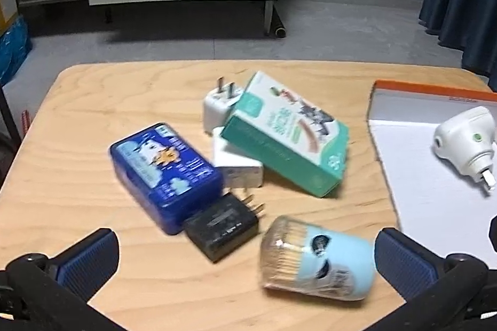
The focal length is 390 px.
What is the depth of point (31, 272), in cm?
8.0
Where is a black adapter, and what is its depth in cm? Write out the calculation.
Position in the image: (223, 225)
Edges: (194, 245), (250, 207)
Size in pixels = √((250 - 194)² + (245 - 207)²) = 68 px
True size ≈ 4.4 cm
Distance from the camera = focal length · true size / size in pixels = 390 · 4.4 / 68 = 25.2 cm
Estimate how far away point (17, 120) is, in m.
0.824
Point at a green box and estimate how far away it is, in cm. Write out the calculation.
Position in the image: (286, 133)
Edges: (236, 102), (345, 169)
Size in pixels = √((345 - 236)² + (169 - 102)²) = 128 px
True size ≈ 9.2 cm
Distance from the camera = focal length · true size / size in pixels = 390 · 9.2 / 128 = 28.0 cm
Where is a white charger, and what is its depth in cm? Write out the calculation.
Position in the image: (217, 105)
Edges: (203, 128), (231, 82)
Size in pixels = √((231 - 203)² + (128 - 82)²) = 54 px
True size ≈ 4.5 cm
Distance from the camera = focal length · true size / size in pixels = 390 · 4.5 / 54 = 32.5 cm
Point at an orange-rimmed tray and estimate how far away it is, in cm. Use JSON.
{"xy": [421, 199], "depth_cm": 28.7}
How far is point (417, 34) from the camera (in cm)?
131.2
